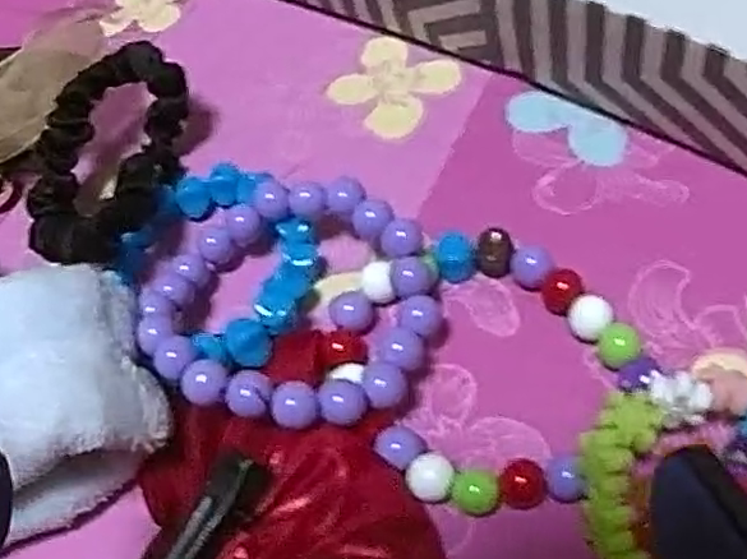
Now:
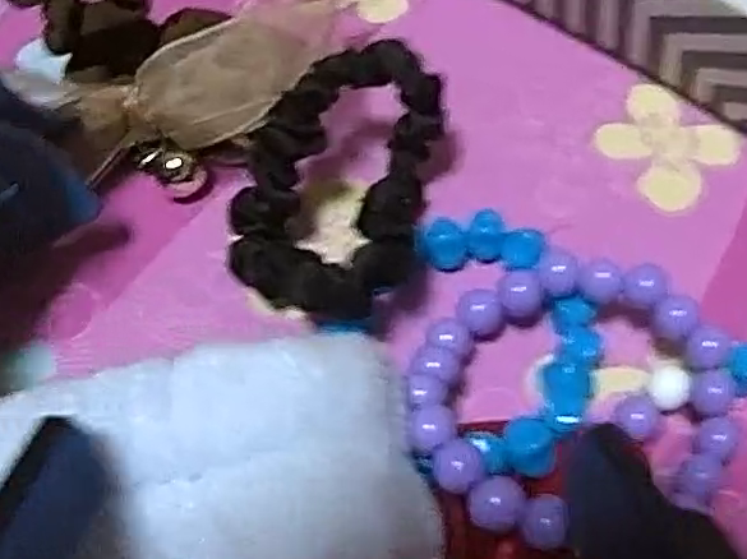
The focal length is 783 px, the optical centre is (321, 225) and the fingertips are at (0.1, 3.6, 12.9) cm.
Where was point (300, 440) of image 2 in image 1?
[28, 344]
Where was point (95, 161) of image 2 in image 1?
out of view
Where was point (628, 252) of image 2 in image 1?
[353, 178]
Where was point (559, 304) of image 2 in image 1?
[278, 227]
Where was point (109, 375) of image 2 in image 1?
out of view
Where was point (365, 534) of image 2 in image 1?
[82, 410]
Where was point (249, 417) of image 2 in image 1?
out of view
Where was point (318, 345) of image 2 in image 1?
[46, 273]
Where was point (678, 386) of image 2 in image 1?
[383, 277]
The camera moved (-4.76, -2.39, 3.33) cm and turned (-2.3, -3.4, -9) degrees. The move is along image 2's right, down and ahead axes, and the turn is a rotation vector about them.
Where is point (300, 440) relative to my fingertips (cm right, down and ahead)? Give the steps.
Same point in image 1: (28, 344)
Lens distortion: too large to triangulate
Depth ≈ 11.6 cm
Right of the camera = (x - centre x) × depth / focal length = (300 - 321) × 11.6 / 783 = -0.3 cm
Down from the camera = (y - centre y) × depth / focal length = (440 - 225) × 11.6 / 783 = 3.2 cm
From the fingertips = (right, down, depth) - fingertips = (-0.3, 3.2, 11.6) - (0.1, 3.6, 12.9) = (-0.4, -0.4, -1.3) cm
Between the fingers? yes
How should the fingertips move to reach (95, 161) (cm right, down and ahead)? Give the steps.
Same point in image 1: out of view, so can't triangulate
Depth ≈ 19.7 cm
Right of the camera ≈ -5.9 cm
Down from the camera ≈ -1.7 cm
From the fingertips = (right, down, depth) - fingertips = (-5.9, -1.7, 19.7) - (0.1, 3.6, 12.9) = (-6.0, -5.3, 6.8) cm
Between the fingers? no
